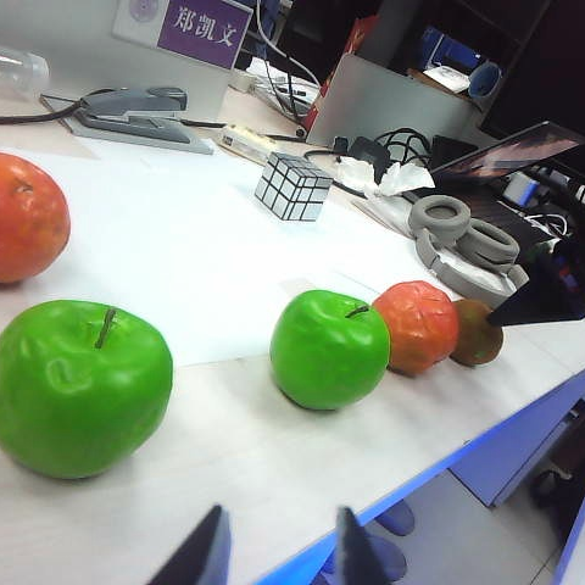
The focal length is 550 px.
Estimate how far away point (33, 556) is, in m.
0.224
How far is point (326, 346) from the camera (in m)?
0.341
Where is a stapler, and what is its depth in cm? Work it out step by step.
Position in the image: (139, 112)
Opposite edges: (81, 101), (176, 115)
Apparent span = √((176 − 81)² + (115 − 101)²) = 96 px
Actual span ≈ 10.9 cm
Distance from the camera = focal length × actual span / apparent span = 550 × 10.9 / 96 = 62.4 cm
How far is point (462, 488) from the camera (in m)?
1.546
